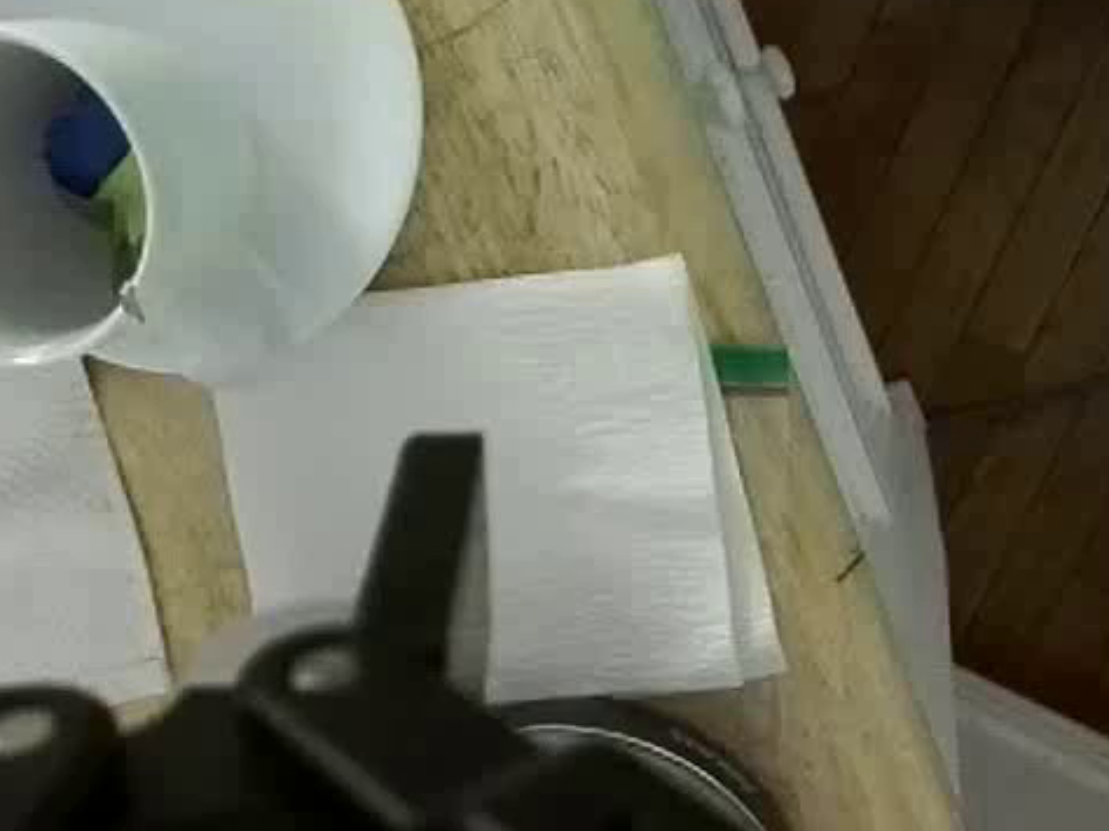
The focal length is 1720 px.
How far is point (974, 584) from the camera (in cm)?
157.0
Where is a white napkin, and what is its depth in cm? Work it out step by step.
Location: (546, 361)
Edges: (468, 287), (519, 698)
Size in pixels = sqrt((519 - 468)**2 + (698 - 287)**2) = 414 px
Real size ~ 14.1 cm
Distance = focal length * real size / size in pixels = 1720 * 14.1 / 414 = 58.6 cm
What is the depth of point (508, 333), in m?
0.556
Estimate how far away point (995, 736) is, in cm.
135.0
